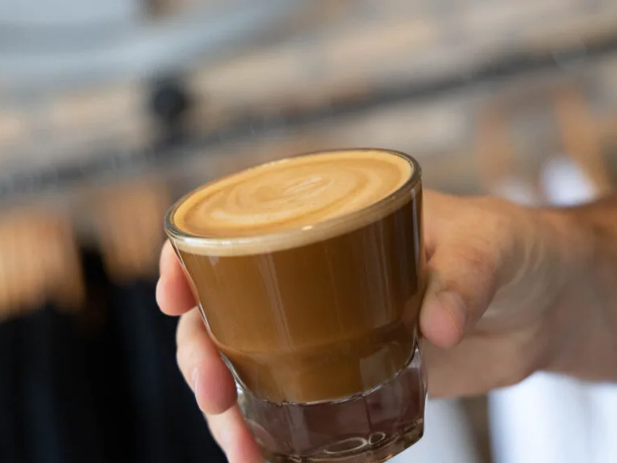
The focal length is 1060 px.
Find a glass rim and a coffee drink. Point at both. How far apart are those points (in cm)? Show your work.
Glass rim: at (302, 229), depth ≈ 30.4 cm
Coffee drink: at (314, 301), depth ≈ 31.4 cm
Offset across the image ≈ 2.1 cm
Depth offset = 31.4 - 30.4 = 1.0 cm
Straight-line distance = √(offset across the image² + depth offset²) = √(2.1² + 1.0²) = 2.3 cm
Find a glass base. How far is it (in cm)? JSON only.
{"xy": [341, 425], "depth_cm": 34.2}
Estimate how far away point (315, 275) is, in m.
0.310
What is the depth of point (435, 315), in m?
0.328
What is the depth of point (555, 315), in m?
0.420
